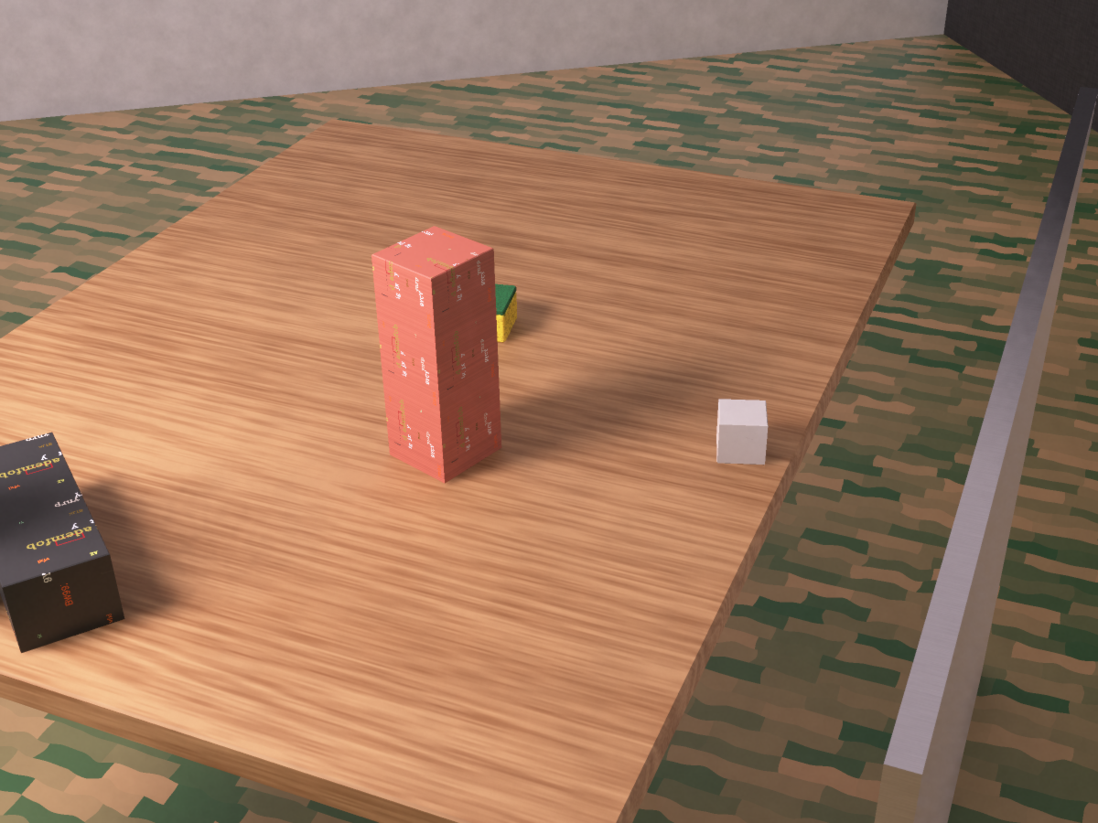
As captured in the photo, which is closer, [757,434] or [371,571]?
[371,571]

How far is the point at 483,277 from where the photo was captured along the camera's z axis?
1.182 metres

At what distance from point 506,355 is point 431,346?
268 millimetres

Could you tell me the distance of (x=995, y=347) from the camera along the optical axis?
2.876 meters

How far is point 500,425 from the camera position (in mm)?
1320

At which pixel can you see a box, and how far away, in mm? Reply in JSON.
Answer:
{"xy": [50, 549], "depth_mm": 1063}

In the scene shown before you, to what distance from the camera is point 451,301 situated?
3.810 feet

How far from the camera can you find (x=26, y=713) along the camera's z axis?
2024 millimetres

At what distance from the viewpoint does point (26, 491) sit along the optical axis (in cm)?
112.8

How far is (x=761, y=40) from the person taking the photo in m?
4.488

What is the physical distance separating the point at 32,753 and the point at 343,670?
3.661 feet

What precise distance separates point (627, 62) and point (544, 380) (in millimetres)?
3226

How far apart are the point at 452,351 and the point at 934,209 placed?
2528 mm

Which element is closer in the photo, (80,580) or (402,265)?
(80,580)

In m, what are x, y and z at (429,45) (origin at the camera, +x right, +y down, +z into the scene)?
(-0.361, -1.108, 4.246)

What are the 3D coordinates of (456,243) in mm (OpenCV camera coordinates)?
(-78, -142, 1187)

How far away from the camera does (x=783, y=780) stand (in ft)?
6.217

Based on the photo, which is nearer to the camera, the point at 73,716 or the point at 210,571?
the point at 73,716
